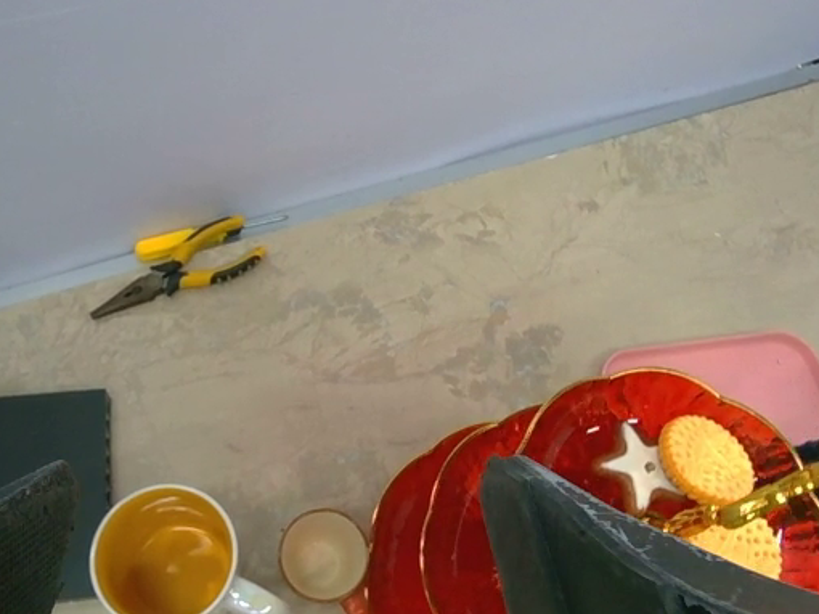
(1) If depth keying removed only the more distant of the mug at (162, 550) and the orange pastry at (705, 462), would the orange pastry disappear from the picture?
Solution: no
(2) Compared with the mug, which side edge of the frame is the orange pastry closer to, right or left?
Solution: right
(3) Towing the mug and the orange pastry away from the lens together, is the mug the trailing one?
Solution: no
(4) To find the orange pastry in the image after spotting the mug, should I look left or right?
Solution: right
